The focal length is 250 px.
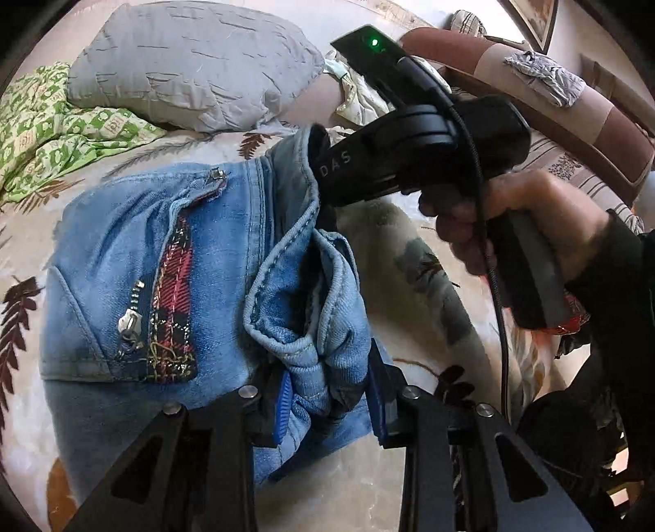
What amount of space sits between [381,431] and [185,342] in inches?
2.85

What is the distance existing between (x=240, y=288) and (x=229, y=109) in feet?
1.347

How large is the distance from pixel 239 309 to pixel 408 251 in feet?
0.541

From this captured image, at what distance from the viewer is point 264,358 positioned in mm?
94

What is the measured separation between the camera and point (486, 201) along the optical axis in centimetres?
10.8

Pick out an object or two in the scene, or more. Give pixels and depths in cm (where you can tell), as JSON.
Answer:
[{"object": "grey pillow", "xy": [193, 61]}, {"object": "leaf-patterned blanket", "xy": [409, 254], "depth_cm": 21.3}, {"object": "brown padded headboard", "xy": [551, 110]}, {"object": "green patterned cloth", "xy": [49, 123]}]

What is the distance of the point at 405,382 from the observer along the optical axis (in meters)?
0.082

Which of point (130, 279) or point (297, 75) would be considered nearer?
point (130, 279)

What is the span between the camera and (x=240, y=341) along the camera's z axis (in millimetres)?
91

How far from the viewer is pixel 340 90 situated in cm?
54.8

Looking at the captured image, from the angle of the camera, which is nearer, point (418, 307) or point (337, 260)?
point (337, 260)

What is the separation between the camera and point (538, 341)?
23.6cm

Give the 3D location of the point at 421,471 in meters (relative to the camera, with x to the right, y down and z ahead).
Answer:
(0.021, 0.043, 0.042)

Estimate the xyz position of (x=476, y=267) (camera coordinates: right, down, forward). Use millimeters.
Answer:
(89, -8, 130)

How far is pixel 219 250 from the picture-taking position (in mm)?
100

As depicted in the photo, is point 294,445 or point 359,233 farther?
point 359,233

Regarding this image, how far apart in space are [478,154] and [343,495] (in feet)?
0.613

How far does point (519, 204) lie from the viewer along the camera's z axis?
0.333 ft
